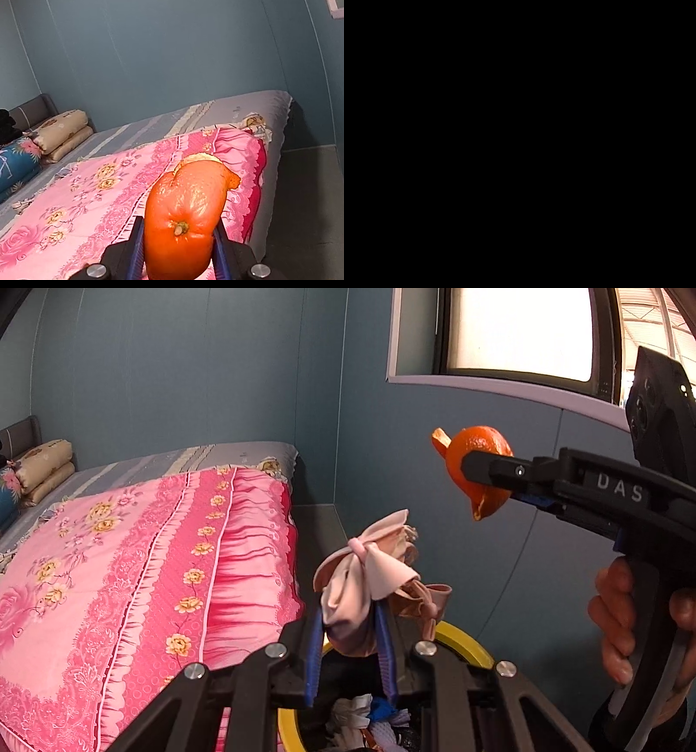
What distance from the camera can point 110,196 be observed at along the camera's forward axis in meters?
0.909

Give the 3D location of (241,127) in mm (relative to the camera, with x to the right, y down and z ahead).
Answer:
(279, -53, 991)

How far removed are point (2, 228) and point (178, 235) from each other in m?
1.402

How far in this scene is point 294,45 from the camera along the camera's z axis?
1.346m

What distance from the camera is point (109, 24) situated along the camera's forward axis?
1.861 metres

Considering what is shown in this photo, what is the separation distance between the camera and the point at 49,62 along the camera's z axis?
7.739 ft

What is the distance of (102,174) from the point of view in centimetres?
117.3

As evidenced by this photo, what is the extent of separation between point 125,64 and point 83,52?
48.2 cm

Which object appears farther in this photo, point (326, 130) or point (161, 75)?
point (161, 75)

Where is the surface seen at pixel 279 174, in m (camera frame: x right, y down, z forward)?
(0.662, 0.208, 1.444)

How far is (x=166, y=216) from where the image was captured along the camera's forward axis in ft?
0.338

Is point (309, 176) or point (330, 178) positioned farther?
point (309, 176)

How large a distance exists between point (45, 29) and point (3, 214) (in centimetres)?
185.9

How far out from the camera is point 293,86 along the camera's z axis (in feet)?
4.803

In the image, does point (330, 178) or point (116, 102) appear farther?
point (116, 102)

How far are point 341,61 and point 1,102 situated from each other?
9.170ft

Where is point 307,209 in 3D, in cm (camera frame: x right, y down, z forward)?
(67.1, 33.3, 108.1)

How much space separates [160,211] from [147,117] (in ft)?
6.616

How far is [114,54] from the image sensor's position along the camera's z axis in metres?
1.971

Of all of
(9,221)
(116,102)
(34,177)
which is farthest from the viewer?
(116,102)

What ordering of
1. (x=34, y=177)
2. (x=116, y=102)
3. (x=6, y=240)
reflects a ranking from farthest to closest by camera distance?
(x=116, y=102) > (x=34, y=177) > (x=6, y=240)

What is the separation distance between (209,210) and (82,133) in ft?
7.618

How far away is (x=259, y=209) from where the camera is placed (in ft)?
2.096
